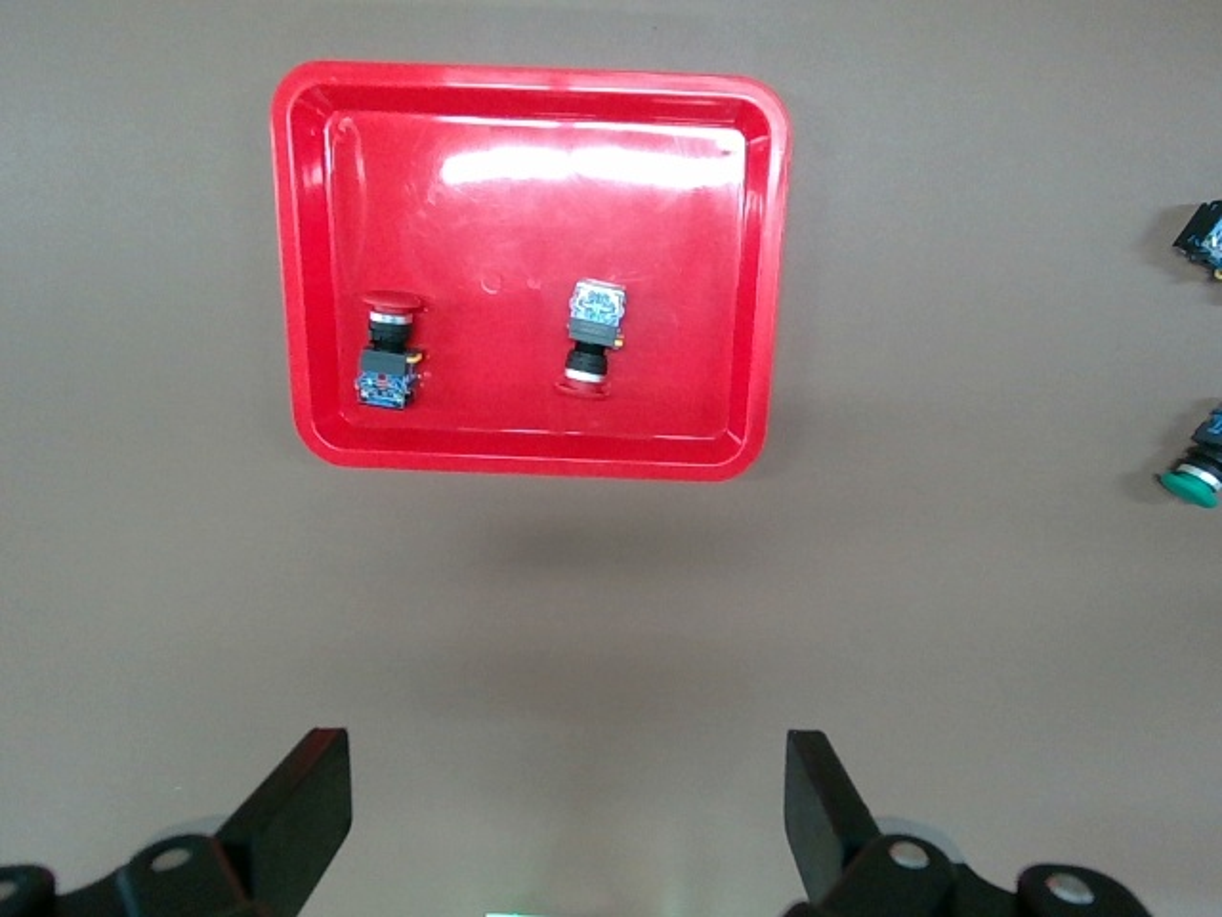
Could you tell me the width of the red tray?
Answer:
approximately 0.330 metres
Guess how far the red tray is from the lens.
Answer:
approximately 0.504 metres
